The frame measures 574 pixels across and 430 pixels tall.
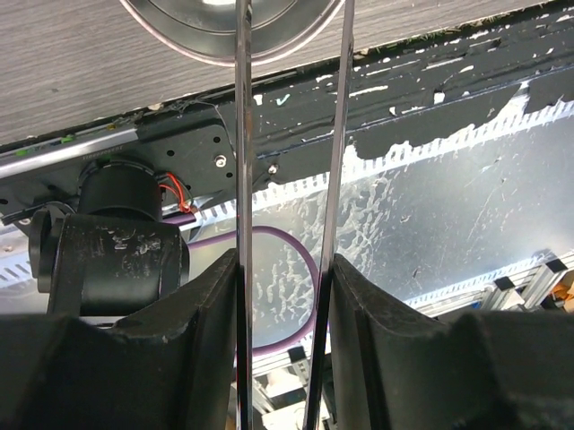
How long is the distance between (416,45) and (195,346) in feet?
1.023

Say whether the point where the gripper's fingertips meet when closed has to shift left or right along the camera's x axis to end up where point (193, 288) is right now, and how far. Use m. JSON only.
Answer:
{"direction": "left", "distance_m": 0.025}

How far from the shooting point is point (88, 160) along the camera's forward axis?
0.923ft

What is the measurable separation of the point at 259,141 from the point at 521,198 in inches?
15.97

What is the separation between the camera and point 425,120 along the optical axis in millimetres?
350

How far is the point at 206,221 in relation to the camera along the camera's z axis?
1.198ft

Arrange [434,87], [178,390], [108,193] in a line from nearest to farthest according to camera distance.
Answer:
1. [178,390]
2. [108,193]
3. [434,87]

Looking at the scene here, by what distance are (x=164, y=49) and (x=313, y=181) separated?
18.7 centimetres

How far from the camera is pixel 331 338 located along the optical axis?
0.396 feet

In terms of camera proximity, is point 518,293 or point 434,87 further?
point 518,293

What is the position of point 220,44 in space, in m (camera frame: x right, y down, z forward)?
(-0.048, -0.123, 0.250)

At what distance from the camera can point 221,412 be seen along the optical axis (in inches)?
4.01

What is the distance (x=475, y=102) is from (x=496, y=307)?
546 mm

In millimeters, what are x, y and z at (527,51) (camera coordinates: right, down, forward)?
(226, -156, 327)

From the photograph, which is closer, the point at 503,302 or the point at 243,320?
the point at 243,320

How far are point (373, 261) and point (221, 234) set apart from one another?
0.778 feet

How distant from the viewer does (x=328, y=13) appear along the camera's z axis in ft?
0.658

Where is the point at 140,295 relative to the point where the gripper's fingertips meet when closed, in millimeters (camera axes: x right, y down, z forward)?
(-82, 28, 51)

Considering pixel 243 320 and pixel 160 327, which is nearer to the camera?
pixel 160 327

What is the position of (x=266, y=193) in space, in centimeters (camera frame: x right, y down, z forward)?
(-2.1, -2.3, 36.5)

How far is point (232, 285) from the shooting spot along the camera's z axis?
11.8 centimetres

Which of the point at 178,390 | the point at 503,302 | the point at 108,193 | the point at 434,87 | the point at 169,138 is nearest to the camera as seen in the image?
the point at 178,390

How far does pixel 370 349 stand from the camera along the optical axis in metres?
0.068

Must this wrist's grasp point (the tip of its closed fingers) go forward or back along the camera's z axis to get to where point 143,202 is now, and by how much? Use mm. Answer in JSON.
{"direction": "forward", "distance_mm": 120}

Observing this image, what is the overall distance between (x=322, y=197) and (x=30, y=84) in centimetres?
27.2

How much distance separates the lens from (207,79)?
0.880ft

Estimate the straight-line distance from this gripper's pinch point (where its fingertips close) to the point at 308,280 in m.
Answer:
0.360
